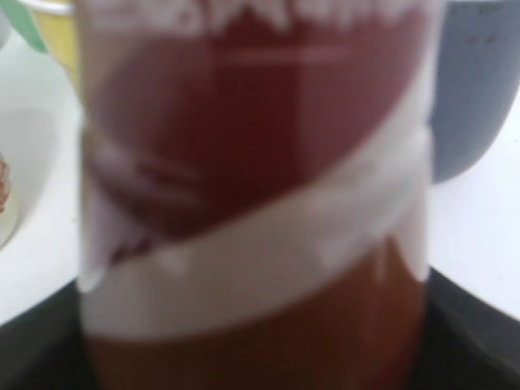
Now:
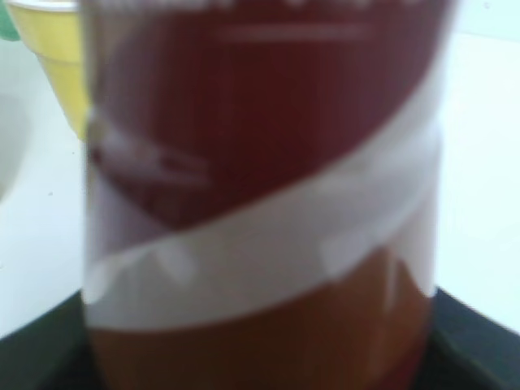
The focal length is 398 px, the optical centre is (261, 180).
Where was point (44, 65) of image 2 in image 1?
[69, 78]
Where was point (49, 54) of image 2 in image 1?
[73, 65]
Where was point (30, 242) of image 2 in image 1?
[49, 273]
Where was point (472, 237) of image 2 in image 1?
out of view
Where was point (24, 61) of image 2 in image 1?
[55, 74]
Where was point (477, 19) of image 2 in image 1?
out of view
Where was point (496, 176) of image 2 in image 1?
out of view
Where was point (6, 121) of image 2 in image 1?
[32, 137]
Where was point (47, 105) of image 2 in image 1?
[76, 120]
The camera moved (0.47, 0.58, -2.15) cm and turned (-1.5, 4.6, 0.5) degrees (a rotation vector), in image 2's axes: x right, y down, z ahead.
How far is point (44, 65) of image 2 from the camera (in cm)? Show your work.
Same point in image 1: (69, 78)
Lens distortion: small
Corrected for the turn = (69, 78) rotated by (1.5, -4.6, -0.5) degrees = (25, 64)
Shift in x = 25 - 44 = -19 px
Pixels from centre = 25 - 261 = -236 px
Depth = (focal length × move right - pixels from centre × move ahead) / shift = (398 × 0.47 - (-236) × (-2.15)) / (-19) = (187.06 - 507.4) / (-19) = -320.34 / (-19) = 16.9 cm
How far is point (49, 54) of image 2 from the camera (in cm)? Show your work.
Same point in image 1: (73, 65)
Lens distortion: small
Corrected for the turn = (73, 65) rotated by (1.5, -4.6, -0.5) degrees = (29, 50)
Shift in x = 29 - 49 = -20 px
Pixels from centre = 29 - 261 = -232 px
Depth = (focal length × move right - pixels from centre × move ahead) / shift = (398 × 0.47 - (-232) × (-2.15)) / (-20) = (187.06 - 498.8) / (-20) = -311.74 / (-20) = 15.6 cm
